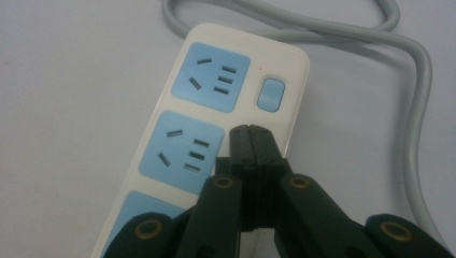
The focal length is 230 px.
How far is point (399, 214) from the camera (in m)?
0.131
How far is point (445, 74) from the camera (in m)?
0.149
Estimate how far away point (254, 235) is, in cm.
8.5
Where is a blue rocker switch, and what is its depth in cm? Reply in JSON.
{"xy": [269, 94], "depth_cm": 11.9}
